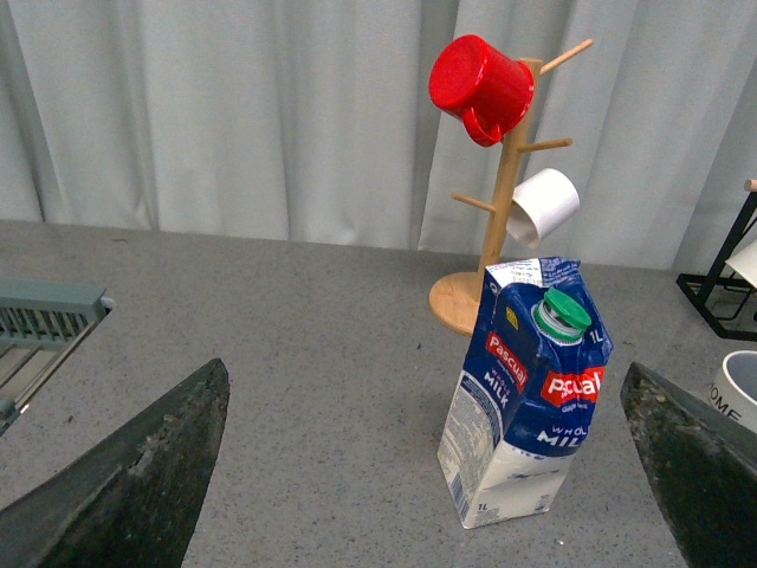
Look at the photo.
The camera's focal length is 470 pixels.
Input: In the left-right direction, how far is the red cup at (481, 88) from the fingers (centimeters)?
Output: right by 7.9
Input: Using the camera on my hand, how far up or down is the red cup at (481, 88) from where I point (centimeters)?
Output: up by 1.7
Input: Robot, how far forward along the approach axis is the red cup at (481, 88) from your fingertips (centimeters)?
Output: 34.9
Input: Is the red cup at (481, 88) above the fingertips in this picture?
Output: yes
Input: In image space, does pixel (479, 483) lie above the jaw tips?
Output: no
